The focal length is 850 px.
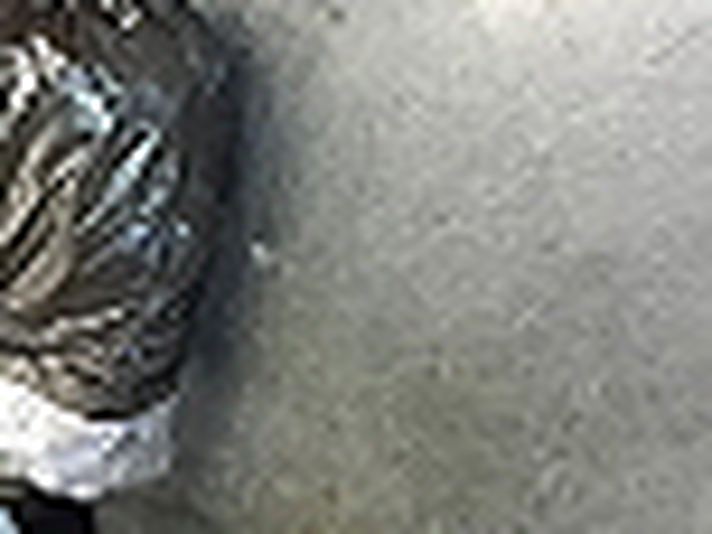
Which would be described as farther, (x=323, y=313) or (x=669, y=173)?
(x=323, y=313)

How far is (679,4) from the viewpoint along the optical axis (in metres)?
0.464

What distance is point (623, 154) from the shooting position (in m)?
0.479

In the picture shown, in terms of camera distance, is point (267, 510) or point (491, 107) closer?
point (491, 107)

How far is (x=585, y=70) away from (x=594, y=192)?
0.218 ft

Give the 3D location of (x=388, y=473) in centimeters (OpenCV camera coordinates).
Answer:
(1.9, 13.3, 55.9)

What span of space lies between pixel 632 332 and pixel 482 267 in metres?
0.089

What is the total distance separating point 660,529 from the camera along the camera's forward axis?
0.468 metres

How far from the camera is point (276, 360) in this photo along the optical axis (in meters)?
0.608

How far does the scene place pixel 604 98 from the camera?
48.4 centimetres

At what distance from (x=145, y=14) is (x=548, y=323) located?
30.4 centimetres

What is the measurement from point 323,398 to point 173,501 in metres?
0.182

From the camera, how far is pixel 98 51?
1.634 ft

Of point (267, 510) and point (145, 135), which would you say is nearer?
point (145, 135)

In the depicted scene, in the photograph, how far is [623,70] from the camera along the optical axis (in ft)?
1.574

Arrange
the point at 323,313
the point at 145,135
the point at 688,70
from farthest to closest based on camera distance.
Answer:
the point at 323,313 → the point at 145,135 → the point at 688,70

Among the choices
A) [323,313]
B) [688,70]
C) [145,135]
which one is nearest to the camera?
[688,70]

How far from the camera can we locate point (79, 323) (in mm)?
553

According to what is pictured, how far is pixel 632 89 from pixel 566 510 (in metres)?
0.229

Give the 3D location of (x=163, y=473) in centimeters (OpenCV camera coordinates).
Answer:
(-15.4, 16.8, 67.0)

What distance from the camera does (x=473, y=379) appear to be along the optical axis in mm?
526

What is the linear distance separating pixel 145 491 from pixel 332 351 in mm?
235

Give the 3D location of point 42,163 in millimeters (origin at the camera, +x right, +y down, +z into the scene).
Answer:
(-192, -64, 498)
